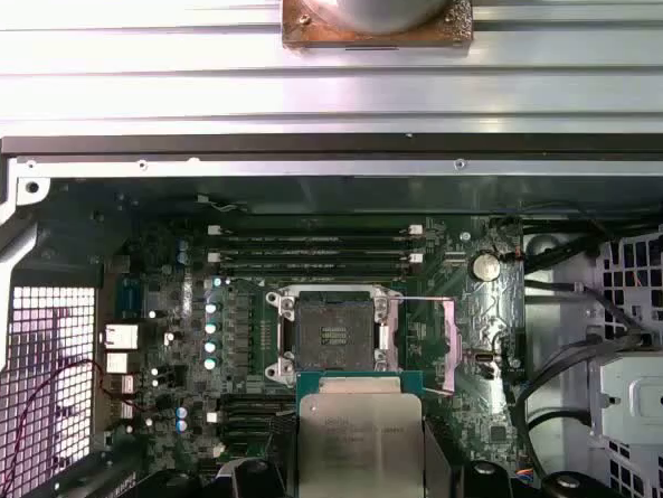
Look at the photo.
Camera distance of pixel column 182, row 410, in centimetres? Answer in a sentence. That's 32.2 cm.
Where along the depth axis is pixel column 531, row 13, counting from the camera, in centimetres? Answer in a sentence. Pixel column 531, row 13 sits about 36.5 cm away.
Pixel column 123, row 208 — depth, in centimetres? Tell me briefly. Estimated at 28.8 cm.
